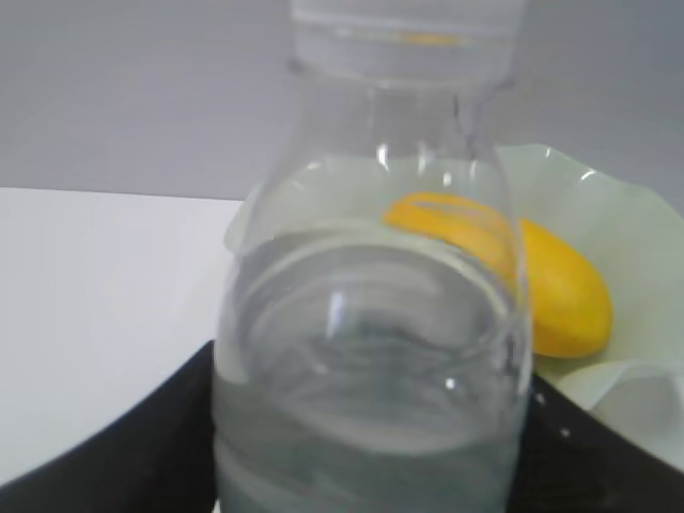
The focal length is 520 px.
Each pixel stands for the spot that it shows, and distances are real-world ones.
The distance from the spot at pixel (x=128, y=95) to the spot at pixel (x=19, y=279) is 13cm.
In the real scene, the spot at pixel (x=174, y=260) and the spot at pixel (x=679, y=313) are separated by 24cm, point to point.
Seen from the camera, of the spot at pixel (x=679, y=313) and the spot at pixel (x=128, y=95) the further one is the spot at pixel (x=128, y=95).
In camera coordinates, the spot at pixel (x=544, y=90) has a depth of 30cm.
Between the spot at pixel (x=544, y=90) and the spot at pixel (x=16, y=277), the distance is 31cm.
